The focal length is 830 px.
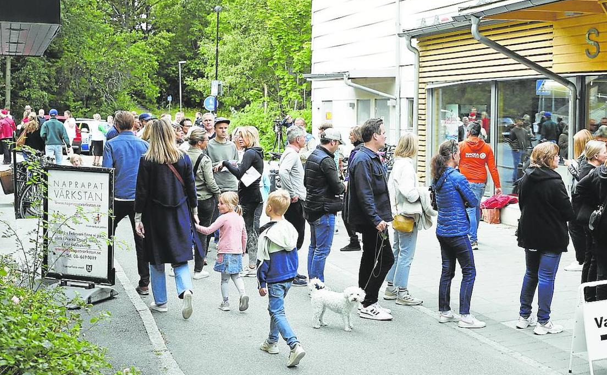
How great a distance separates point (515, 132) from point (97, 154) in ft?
48.3

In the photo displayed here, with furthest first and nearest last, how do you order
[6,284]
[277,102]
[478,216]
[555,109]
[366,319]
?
[277,102] > [555,109] > [478,216] > [366,319] > [6,284]

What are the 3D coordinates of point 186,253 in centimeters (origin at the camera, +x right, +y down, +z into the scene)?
(-116, 65, 811)

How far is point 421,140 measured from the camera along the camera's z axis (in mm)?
19761

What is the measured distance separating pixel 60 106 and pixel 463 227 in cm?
5024

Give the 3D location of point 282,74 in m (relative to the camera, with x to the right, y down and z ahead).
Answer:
(-1.10, -5.99, 43.89)

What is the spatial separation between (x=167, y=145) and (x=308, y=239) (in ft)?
20.7

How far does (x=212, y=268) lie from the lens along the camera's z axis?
10969 mm

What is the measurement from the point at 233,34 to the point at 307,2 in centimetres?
527

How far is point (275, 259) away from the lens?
682cm

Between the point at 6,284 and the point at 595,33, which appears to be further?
the point at 595,33

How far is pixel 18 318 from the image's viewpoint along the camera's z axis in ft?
14.0

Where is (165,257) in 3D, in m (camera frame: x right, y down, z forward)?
(-1.35, 0.69, 8.05)

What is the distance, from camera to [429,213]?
28.9 ft

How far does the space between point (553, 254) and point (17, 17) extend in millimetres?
6195

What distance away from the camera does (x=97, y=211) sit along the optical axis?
7.90 metres

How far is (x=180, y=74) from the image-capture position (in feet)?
216

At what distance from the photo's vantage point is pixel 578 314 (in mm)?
6538

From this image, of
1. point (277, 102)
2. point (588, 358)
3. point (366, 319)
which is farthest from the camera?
point (277, 102)

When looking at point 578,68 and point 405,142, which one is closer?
point 405,142

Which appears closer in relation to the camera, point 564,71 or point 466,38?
point 564,71

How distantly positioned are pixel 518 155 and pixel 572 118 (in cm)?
189

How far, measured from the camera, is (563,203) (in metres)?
7.50
